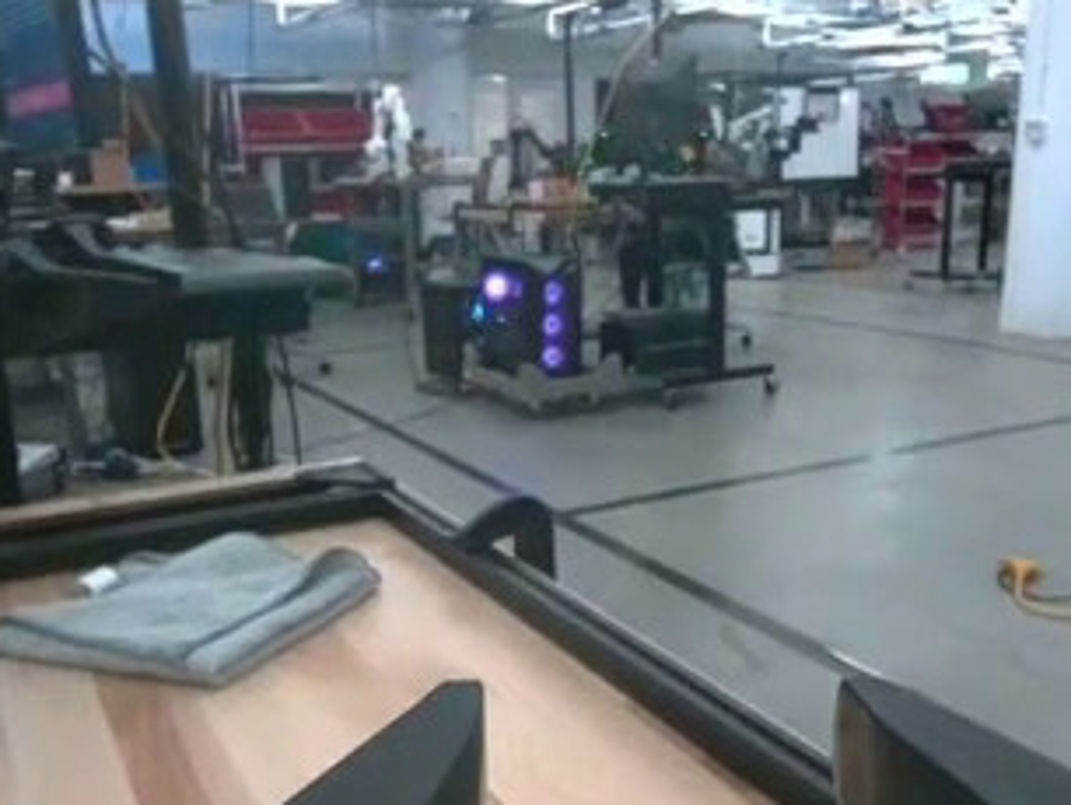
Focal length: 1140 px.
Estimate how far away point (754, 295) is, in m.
6.38
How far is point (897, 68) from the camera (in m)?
5.81
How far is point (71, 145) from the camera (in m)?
0.93
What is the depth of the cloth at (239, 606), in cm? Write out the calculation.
Real size ≈ 19.9 cm
Edges: (19, 657), (377, 575)
Size in pixels = sqrt((377 - 19)^2 + (657 - 575)^2) = 367 px
Distance = focal length * real size / size in pixels = 1140 * 19.9 / 367 = 61.8 cm
